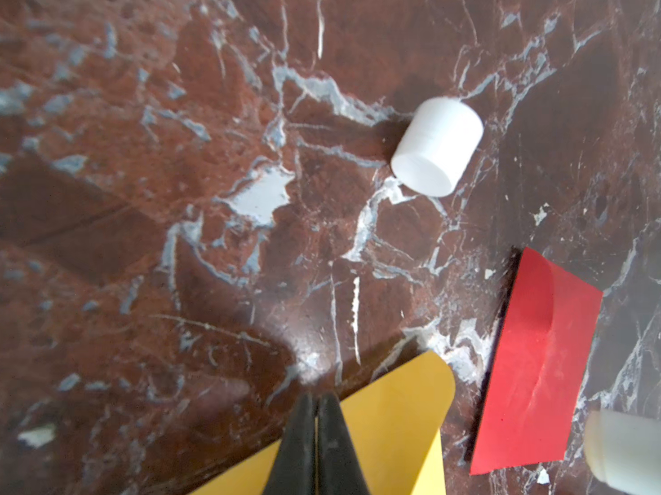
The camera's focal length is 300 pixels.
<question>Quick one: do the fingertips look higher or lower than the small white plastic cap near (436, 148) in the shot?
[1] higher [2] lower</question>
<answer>[2]</answer>
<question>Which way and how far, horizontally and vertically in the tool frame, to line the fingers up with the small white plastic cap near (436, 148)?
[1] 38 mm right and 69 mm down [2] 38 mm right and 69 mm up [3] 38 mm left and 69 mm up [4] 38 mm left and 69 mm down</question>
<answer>[2]</answer>
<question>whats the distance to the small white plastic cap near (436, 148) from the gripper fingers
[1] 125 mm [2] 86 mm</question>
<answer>[2]</answer>
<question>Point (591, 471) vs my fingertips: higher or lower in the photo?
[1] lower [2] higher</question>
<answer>[1]</answer>
